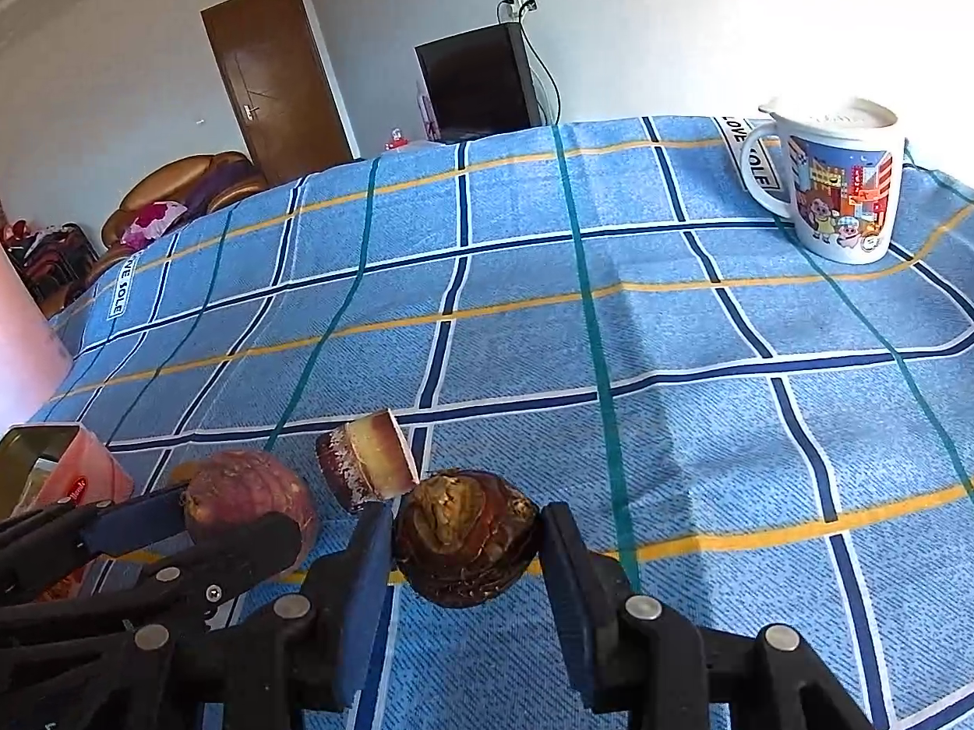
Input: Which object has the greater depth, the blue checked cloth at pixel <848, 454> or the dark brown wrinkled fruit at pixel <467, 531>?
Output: Checking the blue checked cloth at pixel <848, 454> against the dark brown wrinkled fruit at pixel <467, 531>, the farther from the camera turns out to be the blue checked cloth.
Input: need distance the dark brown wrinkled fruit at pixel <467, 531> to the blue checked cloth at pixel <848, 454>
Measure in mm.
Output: As the crow flies, the dark brown wrinkled fruit at pixel <467, 531> to the blue checked cloth at pixel <848, 454> is 146 millimeters.
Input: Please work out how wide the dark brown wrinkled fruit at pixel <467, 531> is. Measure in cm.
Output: In reality, the dark brown wrinkled fruit at pixel <467, 531> is 3.4 centimeters wide.
